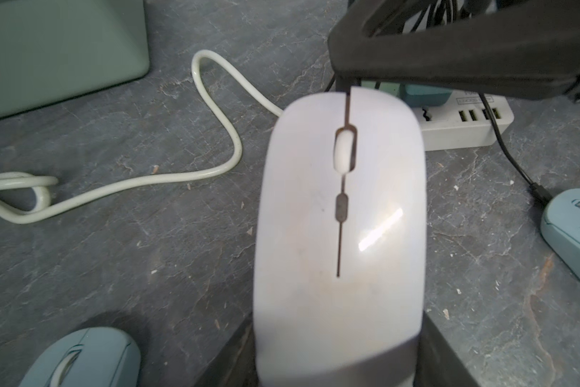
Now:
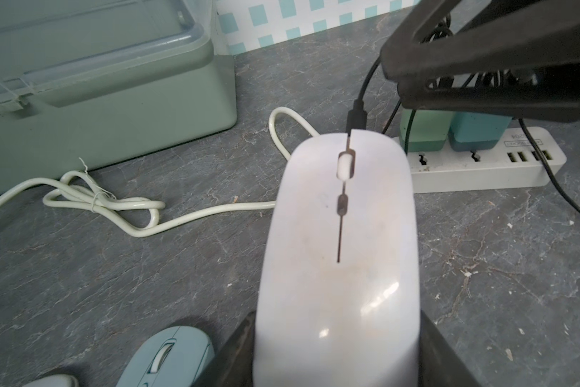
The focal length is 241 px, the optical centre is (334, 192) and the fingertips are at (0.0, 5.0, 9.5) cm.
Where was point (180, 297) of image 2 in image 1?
[92, 292]
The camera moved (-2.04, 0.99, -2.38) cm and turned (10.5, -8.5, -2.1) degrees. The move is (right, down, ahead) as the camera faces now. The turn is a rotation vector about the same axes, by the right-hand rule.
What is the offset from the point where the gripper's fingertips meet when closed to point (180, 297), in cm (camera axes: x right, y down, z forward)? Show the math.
In image 1: (92, 292)
Lens distortion: small
Without the rotation = (92, 292) rotated by (-10.5, 8.5, 2.1) degrees = (134, 323)
Shift in x = 134 - 180 = -46 px
Pixels from centre = 134 - 334 = -200 px
Depth = (focal length * move right - pixels from centre * move ahead) / shift = (241 * (-2.04) - (-200) * (-2.38)) / (-46) = (-491.64 - 476) / (-46) = -967.64 / (-46) = 21.0 cm
Right of the camera ~ -13.5 cm
Down from the camera ~ 8.6 cm
Offset = (right, down, depth) - fingertips = (-13.5, 8.6, 21.0) - (0.0, 5.0, 9.5) = (-13.5, 3.6, 11.5) cm
Between the fingers? no
